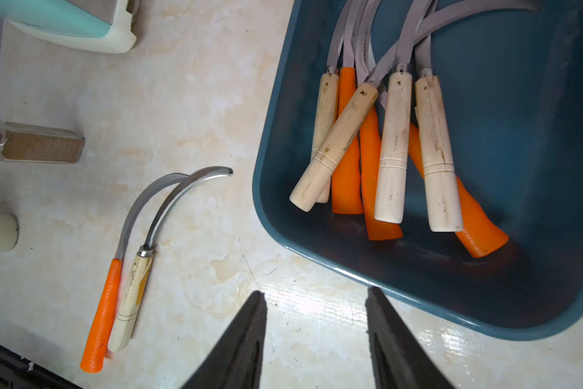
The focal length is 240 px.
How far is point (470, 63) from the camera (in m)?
0.233
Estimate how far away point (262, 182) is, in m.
0.222
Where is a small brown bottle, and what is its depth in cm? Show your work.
Location: (38, 142)
Opposite edges: (35, 162), (39, 126)
Size in the image = sqrt((39 - 35)^2 + (162 - 126)^2) = 36 px
Real size ≈ 4.9 cm
Distance = focal length * real size / size in the image = 240 * 4.9 / 36 = 32.7 cm
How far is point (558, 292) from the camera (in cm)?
15.8
